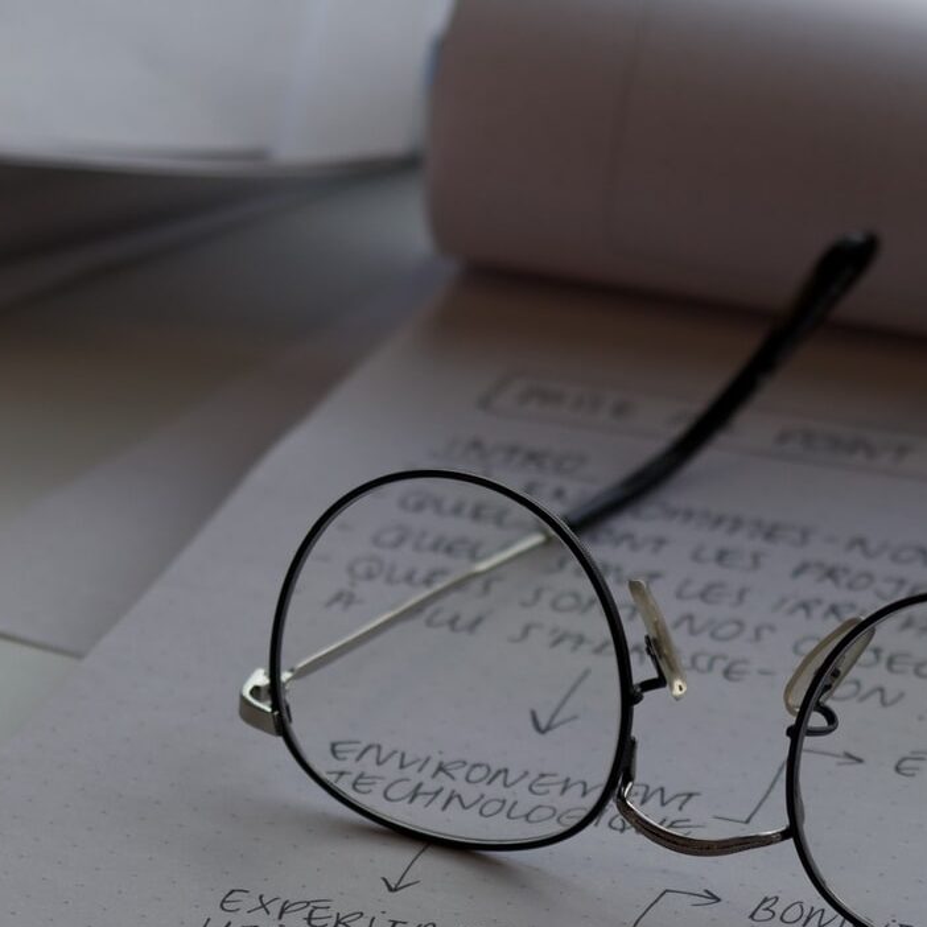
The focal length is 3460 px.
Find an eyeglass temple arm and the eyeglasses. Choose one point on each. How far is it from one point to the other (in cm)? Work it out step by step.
Eyeglass temple arm: pixel (631, 483), depth: about 53.1 cm
Eyeglasses: pixel (880, 752), depth: about 46.9 cm
Difference in the image plane: about 5.2 cm
Depth difference = 53.1 - 46.9 = 6.2 cm
Distance = sqrt(difference in the image plane^2 + depth difference^2) = sqrt(5.2^2 + 6.2^2) = 8.1 cm
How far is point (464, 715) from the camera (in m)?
0.48
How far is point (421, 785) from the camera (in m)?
0.47
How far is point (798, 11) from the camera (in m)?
0.56
